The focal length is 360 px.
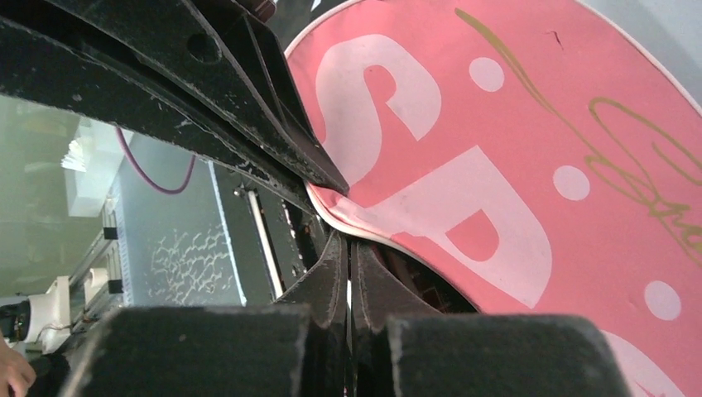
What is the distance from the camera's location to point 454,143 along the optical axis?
0.182 m

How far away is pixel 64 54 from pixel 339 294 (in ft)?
0.283

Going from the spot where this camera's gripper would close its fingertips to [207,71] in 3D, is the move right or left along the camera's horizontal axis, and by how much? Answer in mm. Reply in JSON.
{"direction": "left", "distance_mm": 40}

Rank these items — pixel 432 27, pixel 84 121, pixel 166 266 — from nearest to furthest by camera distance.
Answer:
pixel 432 27
pixel 166 266
pixel 84 121

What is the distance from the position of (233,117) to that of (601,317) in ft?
0.605

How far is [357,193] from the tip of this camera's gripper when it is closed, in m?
0.022

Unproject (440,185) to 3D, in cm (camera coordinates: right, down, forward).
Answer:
(4.2, -0.6, 17.2)

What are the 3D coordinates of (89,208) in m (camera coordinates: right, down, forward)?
(-0.630, 0.022, 0.842)

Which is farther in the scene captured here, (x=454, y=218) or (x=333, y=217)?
(x=454, y=218)

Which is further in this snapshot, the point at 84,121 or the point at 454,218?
the point at 84,121

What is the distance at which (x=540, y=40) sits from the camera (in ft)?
0.701

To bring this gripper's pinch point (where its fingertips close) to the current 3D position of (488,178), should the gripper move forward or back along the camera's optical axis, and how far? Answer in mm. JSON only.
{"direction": "forward", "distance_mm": 30}

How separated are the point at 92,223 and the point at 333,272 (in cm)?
99.8

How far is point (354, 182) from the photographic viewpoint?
16.2 cm

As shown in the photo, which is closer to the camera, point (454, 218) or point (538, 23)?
point (454, 218)

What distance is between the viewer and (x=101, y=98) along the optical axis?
95 mm

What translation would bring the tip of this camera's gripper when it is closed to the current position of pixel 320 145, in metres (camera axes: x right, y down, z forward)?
(-0.013, -0.040, 0.008)

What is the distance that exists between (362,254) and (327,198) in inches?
1.34

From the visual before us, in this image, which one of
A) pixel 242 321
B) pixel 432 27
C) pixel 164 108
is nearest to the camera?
pixel 242 321

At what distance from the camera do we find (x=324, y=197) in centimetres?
14.0

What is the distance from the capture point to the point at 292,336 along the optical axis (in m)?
0.032

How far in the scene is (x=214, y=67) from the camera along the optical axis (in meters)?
0.102

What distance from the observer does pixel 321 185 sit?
0.473 feet

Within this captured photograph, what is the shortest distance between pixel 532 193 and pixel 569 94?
72mm

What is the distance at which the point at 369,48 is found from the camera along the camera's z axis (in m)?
0.188

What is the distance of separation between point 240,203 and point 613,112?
429 millimetres

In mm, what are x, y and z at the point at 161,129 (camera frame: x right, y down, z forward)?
(-60, -21, 109)
